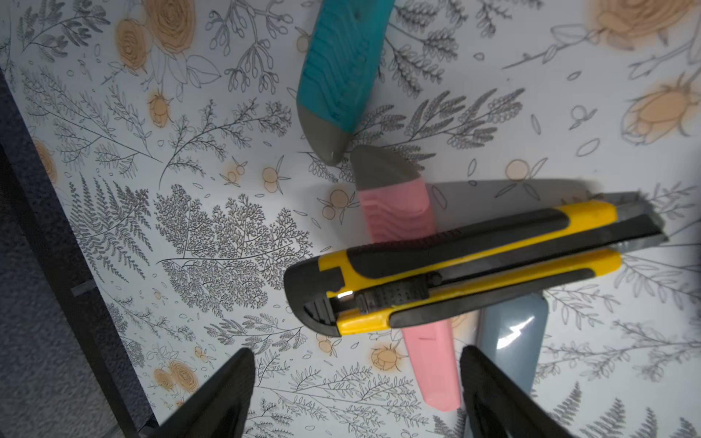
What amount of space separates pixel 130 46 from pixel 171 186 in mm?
87

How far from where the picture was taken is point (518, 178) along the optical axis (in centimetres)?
11.1

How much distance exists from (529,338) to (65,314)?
463mm

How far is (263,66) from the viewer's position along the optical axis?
0.14 metres

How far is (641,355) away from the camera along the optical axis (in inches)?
4.54

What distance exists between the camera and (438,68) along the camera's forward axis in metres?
0.11

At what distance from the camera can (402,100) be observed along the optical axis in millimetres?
119

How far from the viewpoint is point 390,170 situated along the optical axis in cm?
11.8

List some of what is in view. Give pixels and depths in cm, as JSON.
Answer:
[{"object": "grey-blue cutter", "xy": [513, 334], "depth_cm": 12.5}, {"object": "teal cutter", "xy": [341, 64], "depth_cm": 11.0}, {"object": "pink cutter", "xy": [398, 212], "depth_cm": 12.0}]

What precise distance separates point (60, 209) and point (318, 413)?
35.9cm

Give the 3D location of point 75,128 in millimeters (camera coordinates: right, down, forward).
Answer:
(-227, -70, 207)

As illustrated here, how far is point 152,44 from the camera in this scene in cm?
15.7

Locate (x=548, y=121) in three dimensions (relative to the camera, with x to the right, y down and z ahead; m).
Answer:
(0.083, -0.038, 0.102)

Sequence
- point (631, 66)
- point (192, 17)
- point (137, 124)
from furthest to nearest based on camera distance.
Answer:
point (137, 124), point (192, 17), point (631, 66)

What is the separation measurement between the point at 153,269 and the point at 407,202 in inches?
9.47

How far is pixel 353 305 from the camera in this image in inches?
4.64

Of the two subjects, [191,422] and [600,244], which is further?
[600,244]

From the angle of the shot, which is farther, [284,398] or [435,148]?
[284,398]
